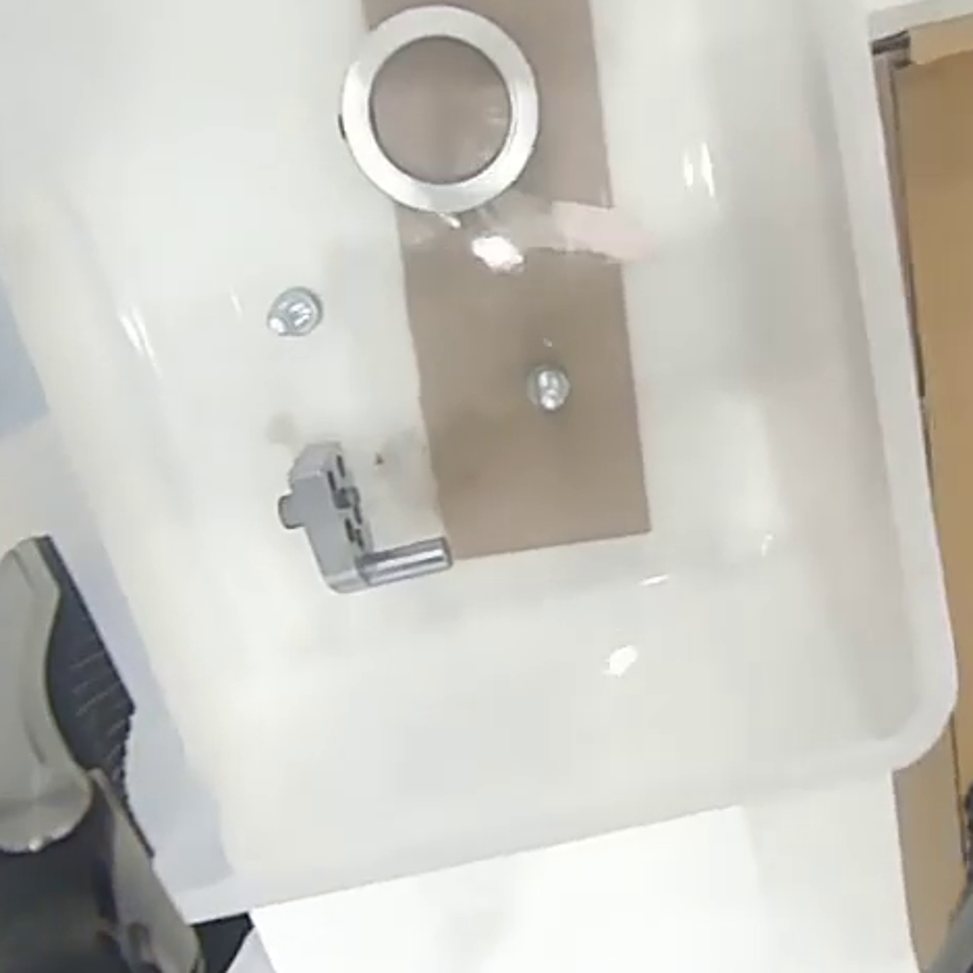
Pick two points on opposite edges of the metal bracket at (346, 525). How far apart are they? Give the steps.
Real size: about 4.6 cm
Opposite edges: (289, 475), (407, 579)
Size in the image = sqrt((407 - 289)^2 + (579 - 475)^2) = 157 px
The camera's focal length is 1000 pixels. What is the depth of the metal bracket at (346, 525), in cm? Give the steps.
Distance from the camera = focal length * real size / size in the image = 1000 * 4.6 / 157 = 29.3 cm
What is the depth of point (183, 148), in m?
0.258
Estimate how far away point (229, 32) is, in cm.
25.0
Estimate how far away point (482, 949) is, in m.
0.354
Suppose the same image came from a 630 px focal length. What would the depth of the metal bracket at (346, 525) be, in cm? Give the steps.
Distance from the camera = focal length * real size / size in the image = 630 * 4.6 / 157 = 18.5 cm
